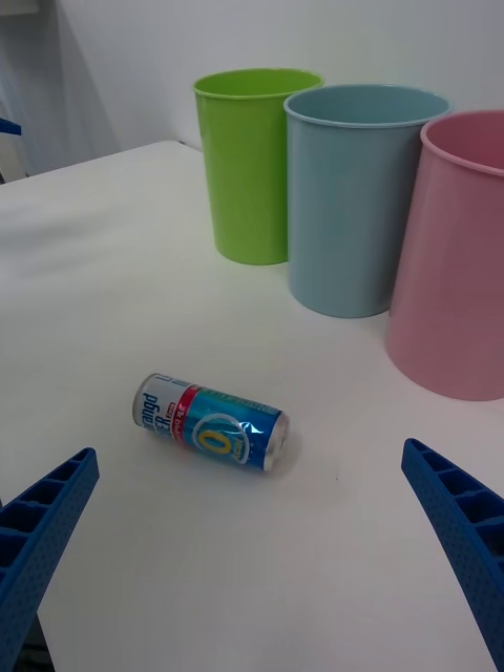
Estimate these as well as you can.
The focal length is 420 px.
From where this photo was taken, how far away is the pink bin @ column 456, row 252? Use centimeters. 32.0 cm
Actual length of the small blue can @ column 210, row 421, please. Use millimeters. 137 mm
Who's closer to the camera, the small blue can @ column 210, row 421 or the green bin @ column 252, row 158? the small blue can
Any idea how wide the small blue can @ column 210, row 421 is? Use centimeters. 5.5 cm
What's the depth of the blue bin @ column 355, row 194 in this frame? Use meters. 0.397 m
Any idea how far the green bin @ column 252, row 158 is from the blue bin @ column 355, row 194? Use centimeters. 15.8 cm
